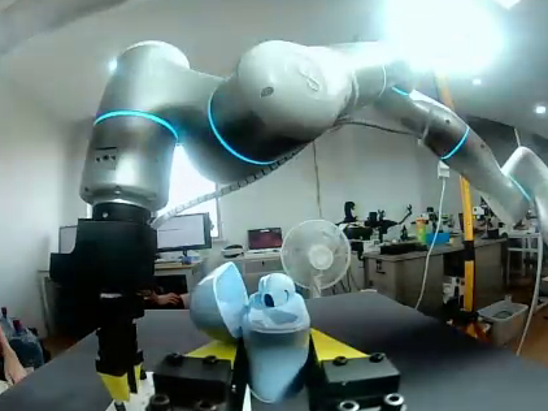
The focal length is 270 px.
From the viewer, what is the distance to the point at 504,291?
1.493 meters

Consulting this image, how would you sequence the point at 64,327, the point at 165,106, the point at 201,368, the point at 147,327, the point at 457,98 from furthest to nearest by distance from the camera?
the point at 457,98, the point at 64,327, the point at 147,327, the point at 165,106, the point at 201,368

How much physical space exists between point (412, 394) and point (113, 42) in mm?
2700

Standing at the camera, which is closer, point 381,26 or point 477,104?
point 381,26

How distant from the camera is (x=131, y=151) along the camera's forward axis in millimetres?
219

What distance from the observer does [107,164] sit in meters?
0.209

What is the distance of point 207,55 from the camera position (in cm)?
222.1

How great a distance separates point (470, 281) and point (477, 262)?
1.036 metres

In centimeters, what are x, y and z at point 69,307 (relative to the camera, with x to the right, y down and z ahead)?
(-215.7, 101.5, 212.5)

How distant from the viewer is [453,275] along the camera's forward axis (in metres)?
1.520

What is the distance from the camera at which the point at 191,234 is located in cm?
241.6

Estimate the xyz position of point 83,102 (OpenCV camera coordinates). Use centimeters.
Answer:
(-211.2, -120.7, 236.1)

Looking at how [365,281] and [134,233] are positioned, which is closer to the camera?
[134,233]

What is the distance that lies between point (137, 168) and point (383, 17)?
2.508 m

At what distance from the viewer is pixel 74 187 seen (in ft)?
8.522

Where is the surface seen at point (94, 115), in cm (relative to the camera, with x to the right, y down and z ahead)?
(-215.7, -113.9, 265.9)

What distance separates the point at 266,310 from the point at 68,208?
3.424 metres

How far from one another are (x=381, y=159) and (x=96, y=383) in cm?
314.8

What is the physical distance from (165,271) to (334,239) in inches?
49.12

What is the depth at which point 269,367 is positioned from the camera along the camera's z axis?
87mm

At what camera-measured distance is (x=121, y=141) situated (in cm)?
21.5

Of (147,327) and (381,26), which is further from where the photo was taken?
(381,26)

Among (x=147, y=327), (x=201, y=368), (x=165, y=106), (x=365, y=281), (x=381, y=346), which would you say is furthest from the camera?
(x=365, y=281)
